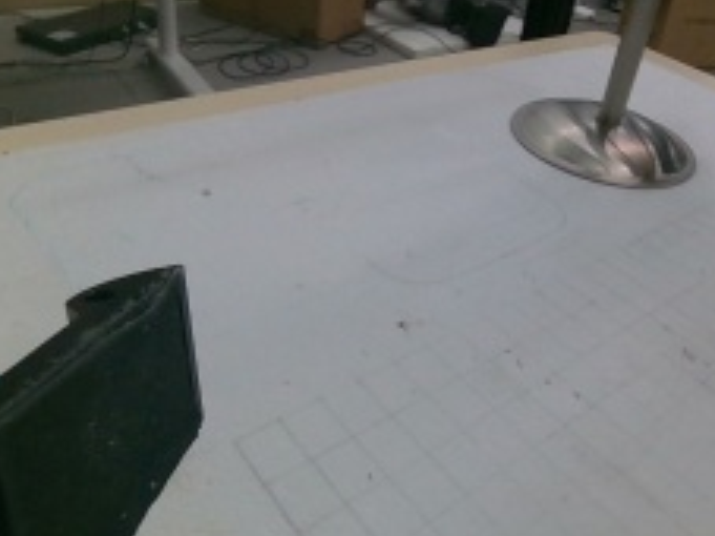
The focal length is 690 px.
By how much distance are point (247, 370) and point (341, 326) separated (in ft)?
0.166

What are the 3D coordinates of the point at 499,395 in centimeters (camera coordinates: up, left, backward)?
(-5.7, -6.4, -30.2)

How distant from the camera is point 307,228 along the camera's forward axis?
1.307ft

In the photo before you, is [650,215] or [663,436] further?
[650,215]

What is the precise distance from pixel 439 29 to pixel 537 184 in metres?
2.277

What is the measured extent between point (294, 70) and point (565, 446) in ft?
6.822

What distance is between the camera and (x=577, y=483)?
266mm

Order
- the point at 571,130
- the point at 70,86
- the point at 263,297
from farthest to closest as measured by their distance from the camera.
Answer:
the point at 70,86 → the point at 571,130 → the point at 263,297

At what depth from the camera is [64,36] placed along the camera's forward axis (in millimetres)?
2170

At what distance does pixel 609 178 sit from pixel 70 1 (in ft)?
7.839

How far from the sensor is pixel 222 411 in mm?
289

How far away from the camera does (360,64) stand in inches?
89.66

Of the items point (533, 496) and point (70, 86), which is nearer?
point (533, 496)

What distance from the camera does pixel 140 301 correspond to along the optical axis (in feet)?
0.246

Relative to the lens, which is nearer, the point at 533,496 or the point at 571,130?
the point at 533,496

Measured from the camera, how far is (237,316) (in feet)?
1.099

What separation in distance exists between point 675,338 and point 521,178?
0.556ft

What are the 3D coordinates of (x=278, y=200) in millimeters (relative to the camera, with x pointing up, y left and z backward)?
(41, 46, -421)

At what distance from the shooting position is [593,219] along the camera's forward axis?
0.431 m

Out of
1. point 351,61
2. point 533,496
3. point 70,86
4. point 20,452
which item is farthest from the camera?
point 351,61

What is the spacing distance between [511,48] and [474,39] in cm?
187.9

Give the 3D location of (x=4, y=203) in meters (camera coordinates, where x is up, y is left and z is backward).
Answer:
(0.035, 0.189, -0.398)

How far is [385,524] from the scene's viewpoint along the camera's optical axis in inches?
9.84
